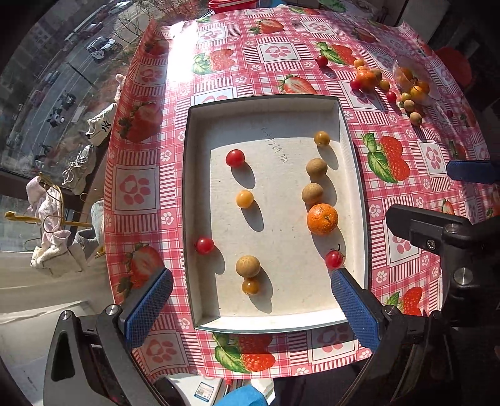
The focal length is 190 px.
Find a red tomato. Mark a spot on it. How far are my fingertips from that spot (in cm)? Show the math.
Where the fingertips would meet: at (251, 263), depth ~ 13.1 cm
Red tomato: at (235, 158), depth ~ 22.5 cm
Forward = object depth - fingertip depth = 22.5 - 13.1 = 9.4 cm
Right of the fingertips ~ -2.0 cm
Down from the fingertips ~ -10.1 cm
Total distance = sqrt(forward**2 + right**2 + down**2) = sqrt(9.4**2 + (-2.0)**2 + (-10.1)**2) = 13.9 cm
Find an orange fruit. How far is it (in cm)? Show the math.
Pixel: (322, 216)
Edge pixels: (322, 203), (322, 235)
Span in pixels = 235 - 203 = 32 px
Real span ~ 3.5 cm
Distance from the camera = focal length * real span / span in pixels = 190 * 3.5 / 32 = 20.8 cm
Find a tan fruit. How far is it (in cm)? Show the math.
Pixel: (313, 190)
Edge pixels: (312, 182), (312, 203)
Span in pixels = 203 - 182 = 21 px
Real span ~ 2.4 cm
Distance from the camera = focal length * real span / span in pixels = 190 * 2.4 / 21 = 21.7 cm
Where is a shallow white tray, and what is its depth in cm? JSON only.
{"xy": [294, 298], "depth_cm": 21.9}
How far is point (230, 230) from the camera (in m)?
0.233
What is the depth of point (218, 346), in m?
0.218
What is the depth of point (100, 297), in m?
0.678
